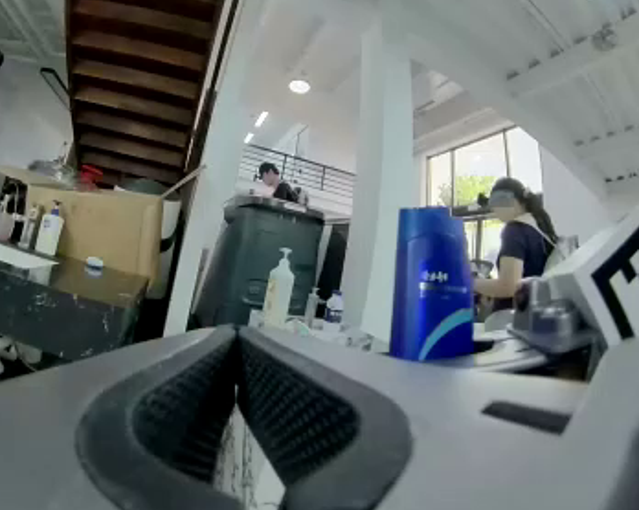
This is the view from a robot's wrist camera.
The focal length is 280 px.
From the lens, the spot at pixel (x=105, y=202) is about 0.804 m away.
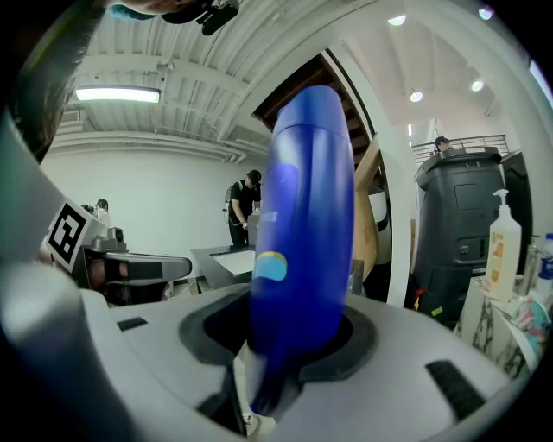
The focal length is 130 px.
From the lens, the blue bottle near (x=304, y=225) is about 0.057 m away.
